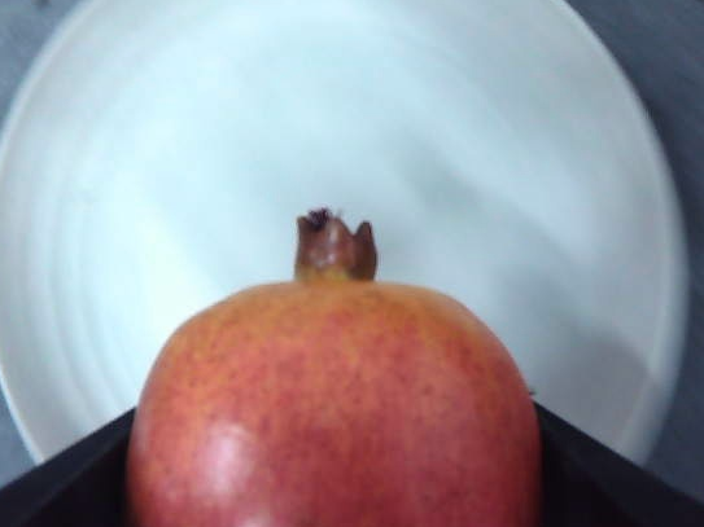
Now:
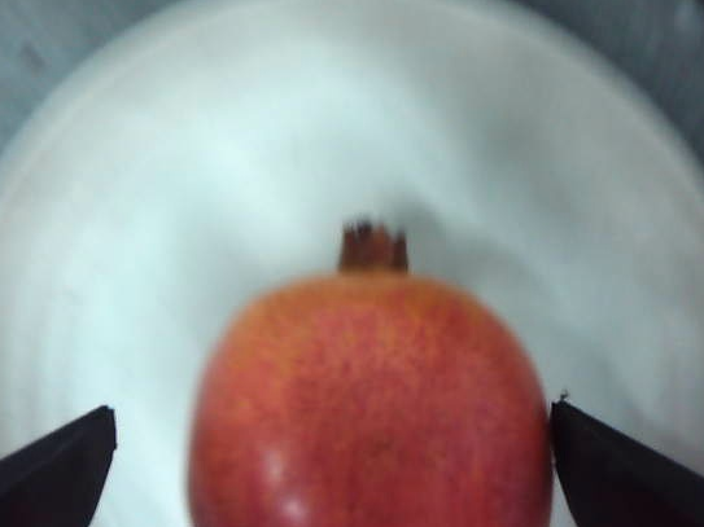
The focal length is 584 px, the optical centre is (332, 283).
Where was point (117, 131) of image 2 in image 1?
[114, 57]
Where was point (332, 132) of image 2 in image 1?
[292, 44]
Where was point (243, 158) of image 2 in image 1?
[219, 72]
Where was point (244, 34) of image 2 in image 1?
out of view
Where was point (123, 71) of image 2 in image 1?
[116, 6]
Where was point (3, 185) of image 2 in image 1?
[23, 110]
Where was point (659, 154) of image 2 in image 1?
[568, 42]
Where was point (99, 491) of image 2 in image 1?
on the gripper
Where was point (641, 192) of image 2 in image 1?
[553, 75]
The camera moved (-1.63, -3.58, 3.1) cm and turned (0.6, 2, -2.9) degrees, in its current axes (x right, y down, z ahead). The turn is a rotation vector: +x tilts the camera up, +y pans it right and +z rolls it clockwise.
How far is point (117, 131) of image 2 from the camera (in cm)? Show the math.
Same point in image 1: (114, 57)
Lens distortion: small
Corrected for the turn = (114, 57) rotated by (-0.6, -2, 2.9) degrees = (103, 50)
Shift in y = 50 - 131 = -81 px
Pixels from centre = 50 - 283 = -233 px
Depth = (focal length × move down - pixels from centre × move ahead) / shift = (584 × (-3.58) - (-233) × 3.1) / (-81) = (-2090.72 - (-722.3)) / (-81) = -1368.42 / (-81) = 16.9 cm
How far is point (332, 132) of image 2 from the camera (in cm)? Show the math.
Same point in image 1: (292, 44)
Lens distortion: small
Corrected for the turn = (292, 44) rotated by (-0.6, -2, 2.9) degrees = (284, 48)
Shift in y = 48 - 132 = -84 px
Pixels from centre = 48 - 283 = -235 px
Depth = (focal length × move down - pixels from centre × move ahead) / shift = (584 × (-3.58) - (-235) × 3.1) / (-84) = (-2090.72 - (-728.5)) / (-84) = -1362.22 / (-84) = 16.2 cm
